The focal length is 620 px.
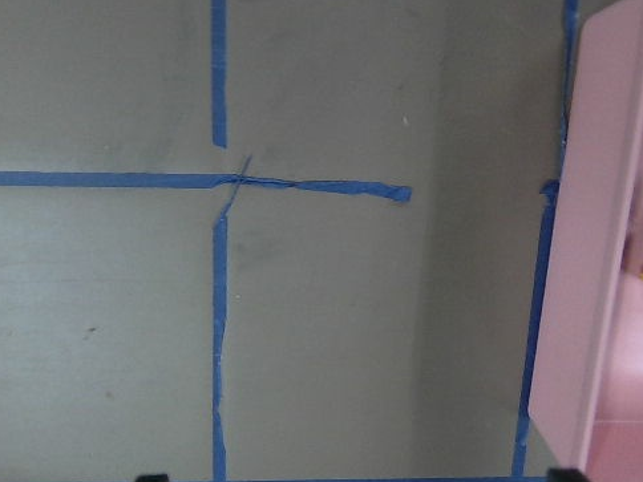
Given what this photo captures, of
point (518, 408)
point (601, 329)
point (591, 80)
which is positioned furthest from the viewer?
point (518, 408)

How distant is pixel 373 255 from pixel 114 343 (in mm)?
200

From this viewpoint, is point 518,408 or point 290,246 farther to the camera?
point 518,408

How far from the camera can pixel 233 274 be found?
0.444 metres

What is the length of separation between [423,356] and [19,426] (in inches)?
12.16

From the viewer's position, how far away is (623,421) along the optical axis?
1.609ft

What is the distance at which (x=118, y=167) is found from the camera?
424 mm

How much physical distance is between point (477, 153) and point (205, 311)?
226 millimetres

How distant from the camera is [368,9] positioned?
417mm

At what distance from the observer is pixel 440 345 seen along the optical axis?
46.7cm

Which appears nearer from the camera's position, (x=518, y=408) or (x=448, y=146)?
(x=448, y=146)

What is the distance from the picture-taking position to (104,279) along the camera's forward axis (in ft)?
1.435

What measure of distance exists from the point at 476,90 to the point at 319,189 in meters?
0.127

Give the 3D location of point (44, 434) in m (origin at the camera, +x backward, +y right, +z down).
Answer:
(-0.456, -0.209, 0.147)

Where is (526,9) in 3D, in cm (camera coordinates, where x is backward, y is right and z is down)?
(-42.5, 13.8, -15.6)

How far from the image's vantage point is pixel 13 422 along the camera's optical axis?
452mm

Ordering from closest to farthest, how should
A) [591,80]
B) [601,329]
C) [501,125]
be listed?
[601,329] < [591,80] < [501,125]

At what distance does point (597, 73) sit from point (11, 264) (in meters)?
0.415

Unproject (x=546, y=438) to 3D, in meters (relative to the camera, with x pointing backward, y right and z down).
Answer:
(-0.440, 0.161, 0.142)

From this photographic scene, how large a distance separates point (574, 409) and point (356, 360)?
0.502 ft

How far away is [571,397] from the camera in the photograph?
1.317 ft

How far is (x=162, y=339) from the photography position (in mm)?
449
